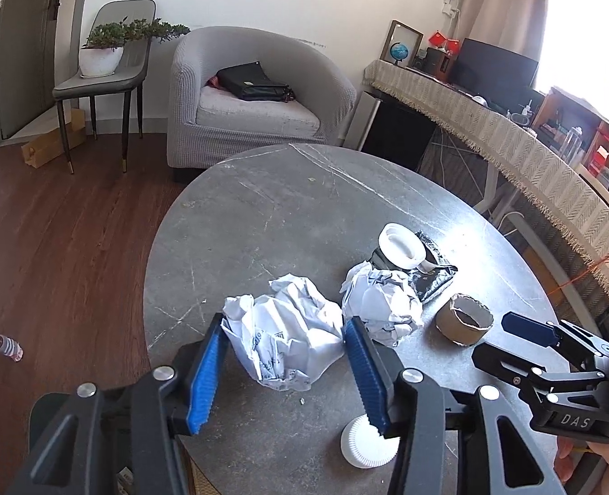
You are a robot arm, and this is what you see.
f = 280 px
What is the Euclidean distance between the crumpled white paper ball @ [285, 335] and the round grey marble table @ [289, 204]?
approx 16.1 cm

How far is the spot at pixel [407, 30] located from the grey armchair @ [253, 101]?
Best guess: 117.6 cm.

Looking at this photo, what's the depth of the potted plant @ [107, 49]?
I'd estimate 69.3 cm.

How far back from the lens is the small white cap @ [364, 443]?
It's 10.9 cm away.

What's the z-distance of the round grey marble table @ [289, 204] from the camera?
Depth: 25.0 cm.

